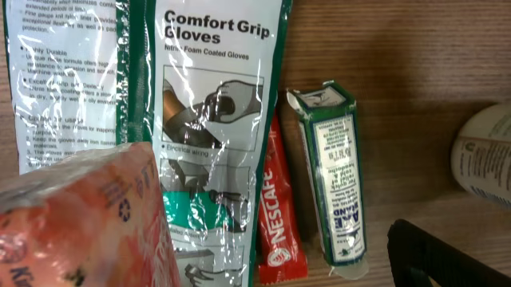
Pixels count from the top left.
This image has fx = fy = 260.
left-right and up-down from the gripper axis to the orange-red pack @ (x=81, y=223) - left 3.3cm, up 3.6cm
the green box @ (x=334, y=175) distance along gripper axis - 4.5cm
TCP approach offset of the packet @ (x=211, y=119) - 5.4cm
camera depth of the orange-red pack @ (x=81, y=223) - 5.0cm
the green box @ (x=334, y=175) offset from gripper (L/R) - right 4.2cm
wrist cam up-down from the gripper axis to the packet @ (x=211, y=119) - up 2.5cm
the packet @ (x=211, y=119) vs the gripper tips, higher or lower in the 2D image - higher
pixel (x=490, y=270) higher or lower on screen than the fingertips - lower
